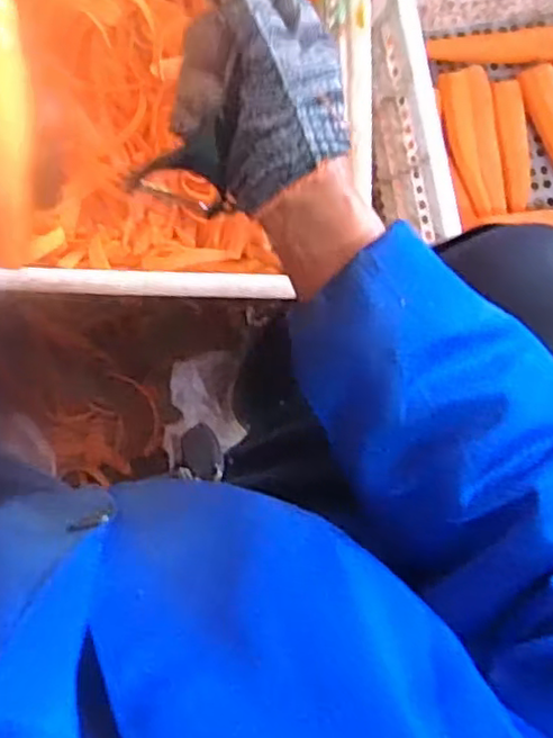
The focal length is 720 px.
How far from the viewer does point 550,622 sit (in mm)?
364

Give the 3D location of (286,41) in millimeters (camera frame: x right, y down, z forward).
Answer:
(5, -171, 350)

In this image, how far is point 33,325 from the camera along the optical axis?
87.1cm

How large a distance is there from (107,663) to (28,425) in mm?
632

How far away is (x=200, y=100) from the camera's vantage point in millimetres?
371

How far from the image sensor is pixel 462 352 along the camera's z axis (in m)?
0.386

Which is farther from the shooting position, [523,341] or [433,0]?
[433,0]

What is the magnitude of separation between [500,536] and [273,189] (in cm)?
20.1

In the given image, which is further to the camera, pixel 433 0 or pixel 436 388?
pixel 433 0

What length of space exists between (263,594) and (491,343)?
175 millimetres

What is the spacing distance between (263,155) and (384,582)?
0.203 metres

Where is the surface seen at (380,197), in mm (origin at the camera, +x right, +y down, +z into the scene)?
(130, -222, 900)

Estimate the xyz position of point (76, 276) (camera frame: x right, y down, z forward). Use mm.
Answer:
(-168, -81, 589)

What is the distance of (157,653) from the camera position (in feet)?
0.972

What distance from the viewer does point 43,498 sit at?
14.29 inches

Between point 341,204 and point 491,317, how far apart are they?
3.99 inches

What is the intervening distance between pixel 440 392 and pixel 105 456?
610 millimetres

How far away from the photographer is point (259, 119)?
352 mm

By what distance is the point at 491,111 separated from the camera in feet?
3.034

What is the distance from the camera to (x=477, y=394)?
0.382m
